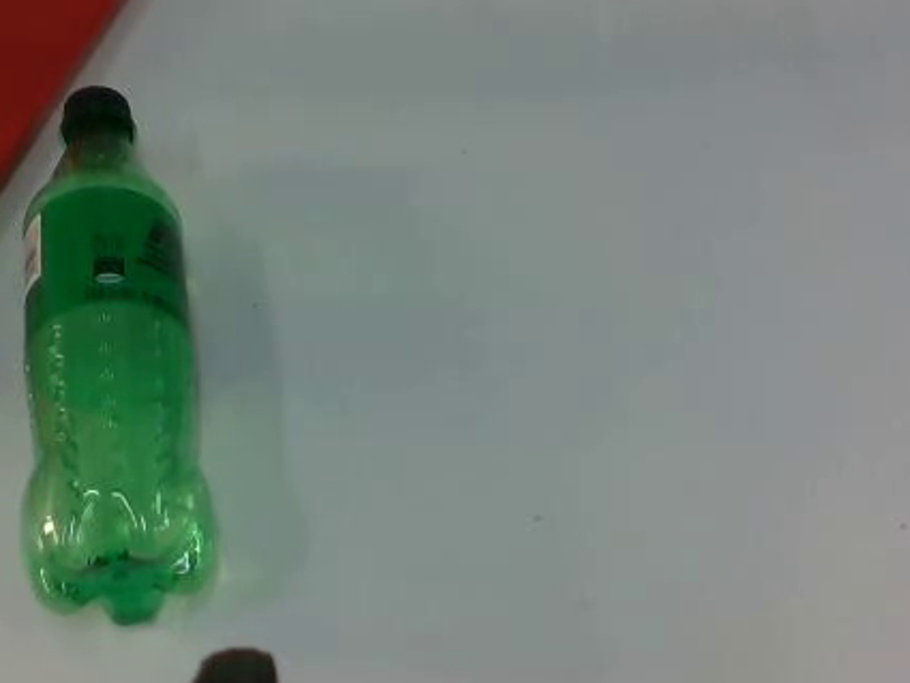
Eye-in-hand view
| depth at the bottle located at (116, 497) | 42.2 cm. |
| required jaw opening for the bottle located at (116, 497) | 5.7 cm. |
